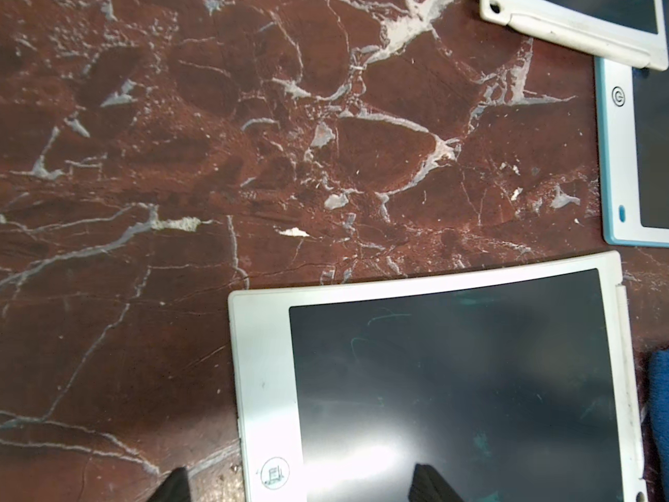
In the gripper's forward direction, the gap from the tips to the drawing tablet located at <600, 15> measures 21 centimetres.
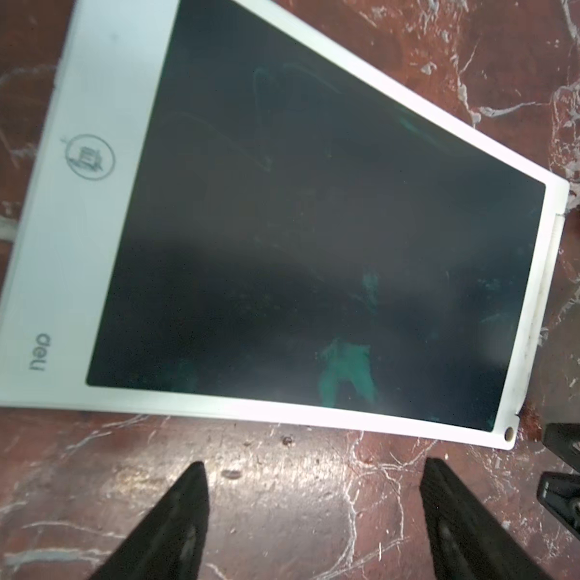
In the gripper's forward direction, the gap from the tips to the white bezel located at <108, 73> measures 6 centimetres.
